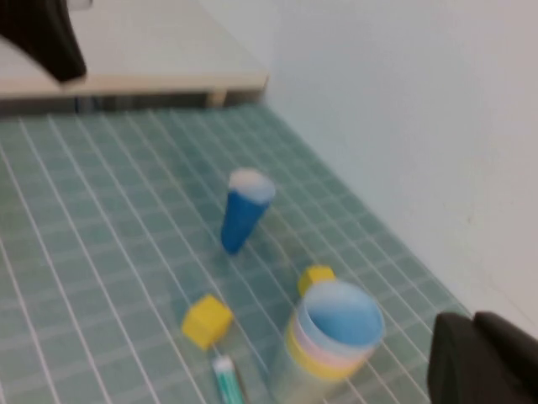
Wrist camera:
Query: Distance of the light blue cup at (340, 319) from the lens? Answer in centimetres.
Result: 49.4
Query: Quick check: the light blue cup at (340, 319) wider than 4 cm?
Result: yes
